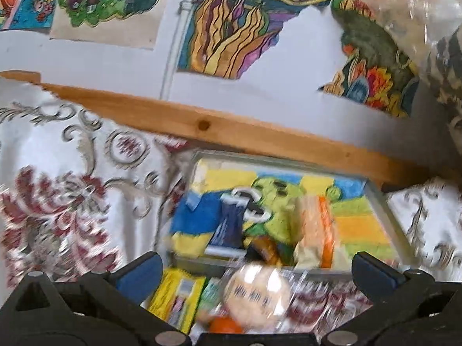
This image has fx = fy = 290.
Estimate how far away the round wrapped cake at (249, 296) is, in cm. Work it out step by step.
True span: about 7.4 cm
Edges: (223, 292), (290, 302)
Span in pixels = sqrt((290 - 223)^2 + (302 - 292)^2) = 68 px
Depth = focal length * true span / span in pixels = 290 * 7.4 / 68 = 31.6 cm
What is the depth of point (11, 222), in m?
0.22
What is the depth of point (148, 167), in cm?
39.6
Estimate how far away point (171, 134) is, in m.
0.50
